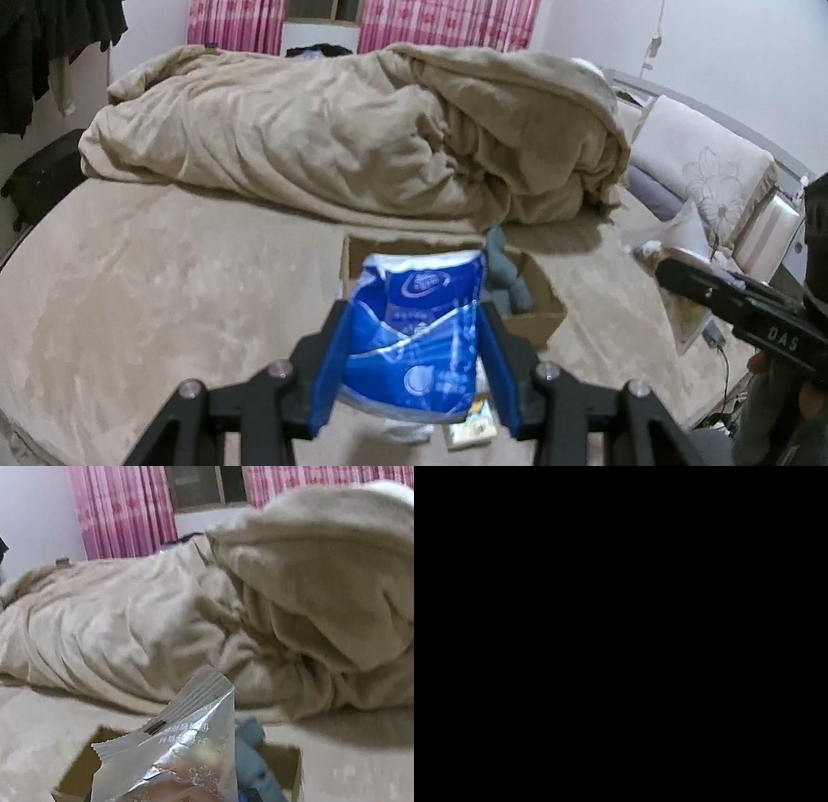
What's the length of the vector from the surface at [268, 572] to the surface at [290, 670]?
The distance is about 0.17 m.

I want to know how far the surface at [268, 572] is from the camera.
About 0.42 m.

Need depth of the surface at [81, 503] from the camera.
2.85 m from the camera.

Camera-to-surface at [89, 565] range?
Approximately 0.99 m.

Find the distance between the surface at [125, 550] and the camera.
The camera is 2.94 m from the surface at [125, 550].

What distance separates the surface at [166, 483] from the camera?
It's roughly 2.69 m from the lens.

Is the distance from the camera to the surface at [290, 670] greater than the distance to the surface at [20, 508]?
No.

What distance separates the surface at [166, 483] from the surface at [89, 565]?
Roughly 2.03 m in a straight line.

